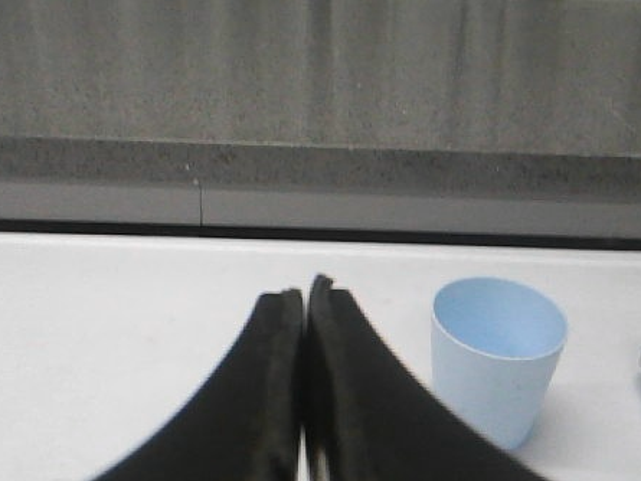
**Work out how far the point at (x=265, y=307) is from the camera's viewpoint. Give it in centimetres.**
12 cm

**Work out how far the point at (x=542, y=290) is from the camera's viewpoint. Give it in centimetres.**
58 cm

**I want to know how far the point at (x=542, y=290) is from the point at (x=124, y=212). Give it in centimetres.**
36 cm

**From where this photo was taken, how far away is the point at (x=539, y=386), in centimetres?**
40 cm

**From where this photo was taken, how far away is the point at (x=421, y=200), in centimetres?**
62 cm

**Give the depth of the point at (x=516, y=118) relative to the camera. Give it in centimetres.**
64 cm

